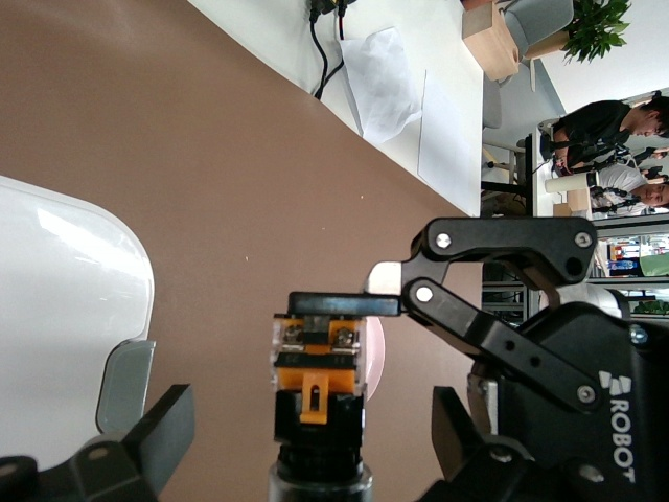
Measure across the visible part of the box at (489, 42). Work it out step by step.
Physical size: about 13.8 cm
Endpoints: (470, 52), (510, 33)
Size in pixels = sqrt((510 - 470)^2 + (52 - 33)^2) = 44 px
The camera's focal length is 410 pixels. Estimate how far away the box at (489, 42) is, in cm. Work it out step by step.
Distance from the camera = focal length * physical size / size in pixels = 410 * 13.8 / 44 = 128.6 cm
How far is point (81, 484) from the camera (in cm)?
9.3
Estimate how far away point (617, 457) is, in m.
0.14
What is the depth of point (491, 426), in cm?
14.6
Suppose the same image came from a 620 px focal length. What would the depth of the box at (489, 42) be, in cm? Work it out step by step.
Distance from the camera = focal length * physical size / size in pixels = 620 * 13.8 / 44 = 194.5 cm
